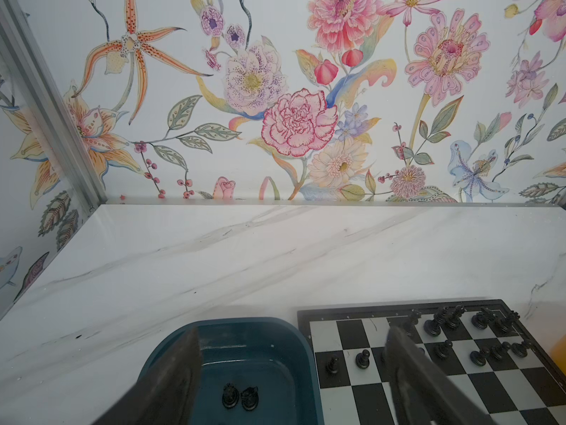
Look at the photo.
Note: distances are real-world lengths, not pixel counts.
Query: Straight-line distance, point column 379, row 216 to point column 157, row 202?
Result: It's about 19.9 inches.
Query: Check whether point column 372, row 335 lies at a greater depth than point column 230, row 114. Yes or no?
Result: No
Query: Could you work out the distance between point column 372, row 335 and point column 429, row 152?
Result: I get 17.1 inches.
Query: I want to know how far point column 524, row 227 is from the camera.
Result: Estimated at 20.3 inches.
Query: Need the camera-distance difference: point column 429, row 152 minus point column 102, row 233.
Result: 3.6 inches.
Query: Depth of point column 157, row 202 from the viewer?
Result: Roughly 22.0 inches.
